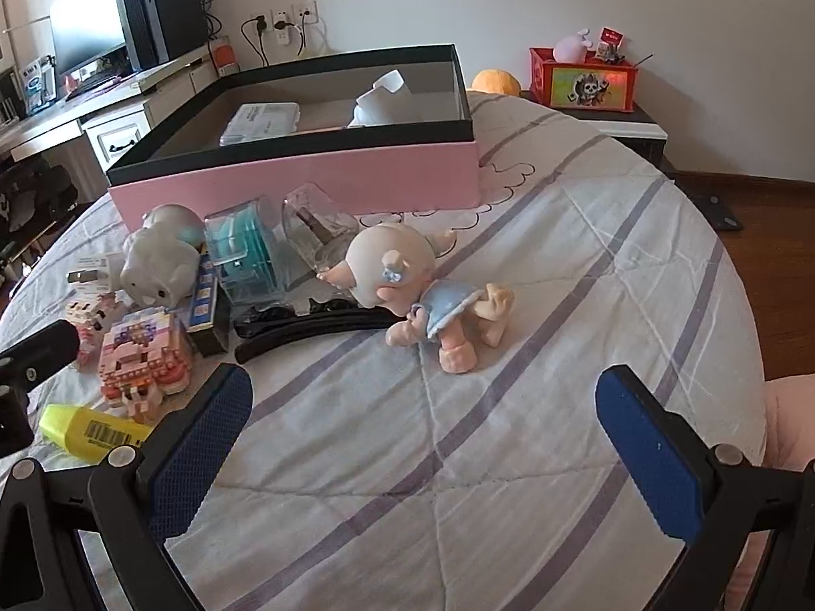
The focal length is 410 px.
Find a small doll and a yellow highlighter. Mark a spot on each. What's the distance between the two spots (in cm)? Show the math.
Small doll: at (389, 263), depth ≈ 16.2 cm
Yellow highlighter: at (95, 432), depth ≈ 12.7 cm
Gap in the image plane ≈ 15.2 cm
Depth gap = 16.2 − 12.7 = 3.5 cm
Total distance = √(gap in the image plane² + depth gap²) = √(15.2² + 3.5²) = 15.6 cm
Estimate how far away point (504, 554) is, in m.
0.103
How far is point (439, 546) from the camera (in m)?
0.108
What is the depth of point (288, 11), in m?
1.215
